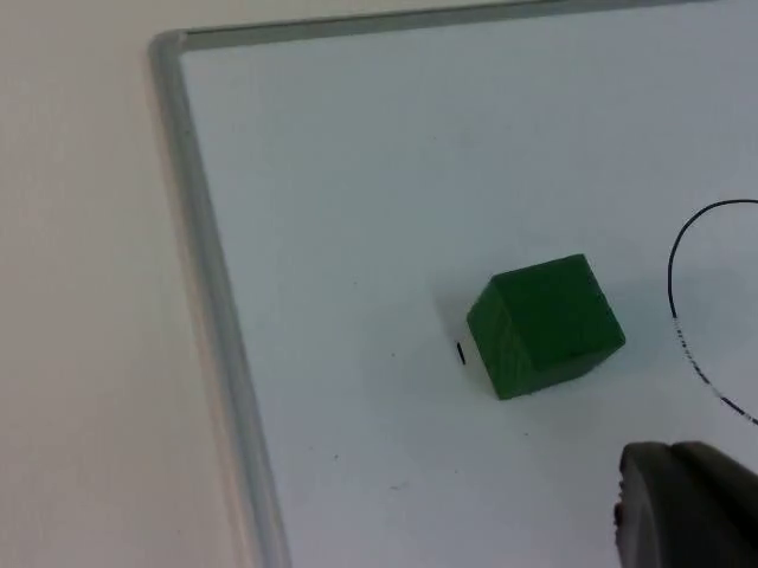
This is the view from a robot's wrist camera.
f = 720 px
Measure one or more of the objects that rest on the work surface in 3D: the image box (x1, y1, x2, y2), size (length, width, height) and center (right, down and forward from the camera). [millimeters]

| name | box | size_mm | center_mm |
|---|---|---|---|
| green cube | [467, 254, 625, 400] | [50, 48, 58] | [77, 26, 354] |

